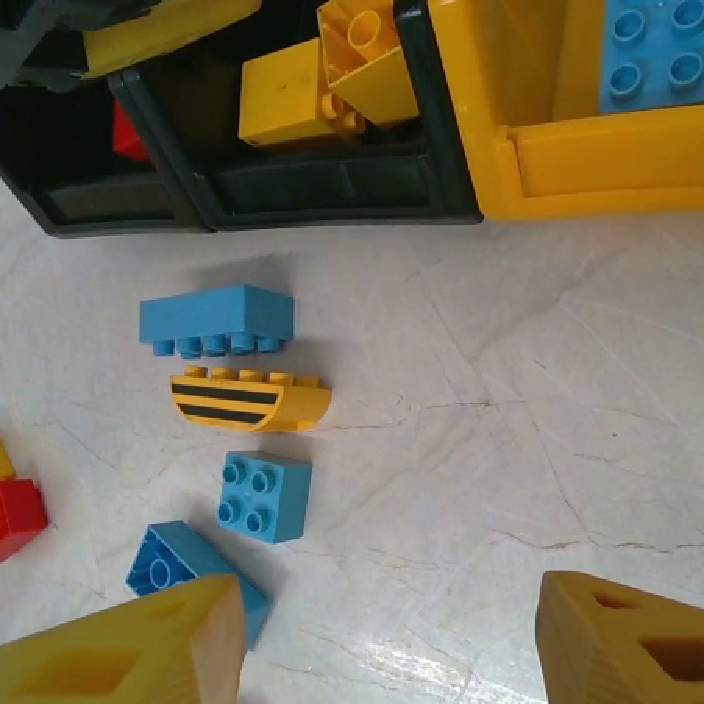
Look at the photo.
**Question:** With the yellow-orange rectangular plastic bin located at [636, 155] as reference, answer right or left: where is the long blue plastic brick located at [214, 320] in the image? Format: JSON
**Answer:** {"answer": "left"}

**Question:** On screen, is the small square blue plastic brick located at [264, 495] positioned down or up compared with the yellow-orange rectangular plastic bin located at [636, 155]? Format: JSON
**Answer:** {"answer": "down"}

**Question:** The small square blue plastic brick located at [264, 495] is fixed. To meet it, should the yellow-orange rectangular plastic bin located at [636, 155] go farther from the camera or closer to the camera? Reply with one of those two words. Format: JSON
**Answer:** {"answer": "farther"}

